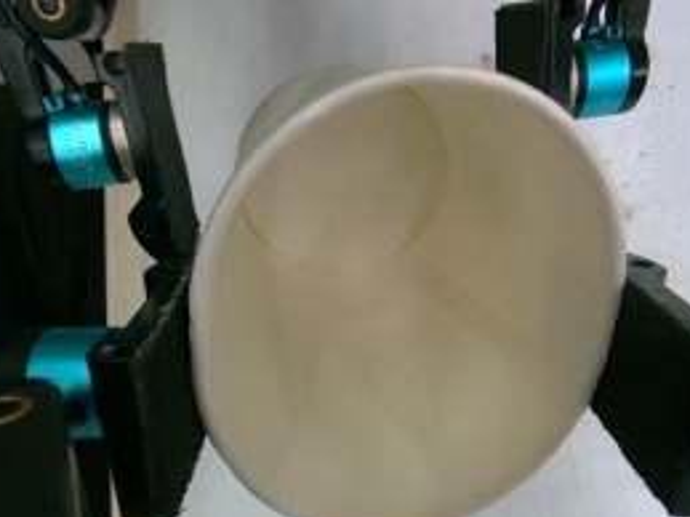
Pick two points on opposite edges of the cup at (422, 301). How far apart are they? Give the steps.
Actual span ~ 6.5 cm
Endpoints: (190, 301), (619, 301)
Apparent span = 619 - 190 = 429 px
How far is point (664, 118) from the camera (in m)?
0.236
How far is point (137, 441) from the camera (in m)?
0.071
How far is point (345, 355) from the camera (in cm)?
12.1
